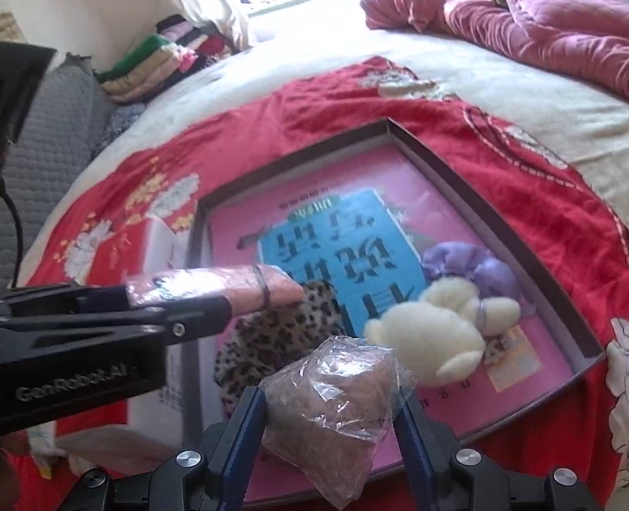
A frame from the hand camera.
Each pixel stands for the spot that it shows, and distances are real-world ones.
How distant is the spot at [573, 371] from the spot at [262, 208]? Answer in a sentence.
A string stretched from the spot at [262, 208] to the spot at [573, 371] would measure 300 mm.
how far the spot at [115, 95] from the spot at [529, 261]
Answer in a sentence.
Measured point to point, the spot at [115, 95] and the spot at [529, 261] are 2130 mm apart.
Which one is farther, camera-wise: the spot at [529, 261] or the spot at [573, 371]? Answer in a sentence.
Of the spot at [529, 261] and the spot at [573, 371], the more remote from the camera is the spot at [529, 261].
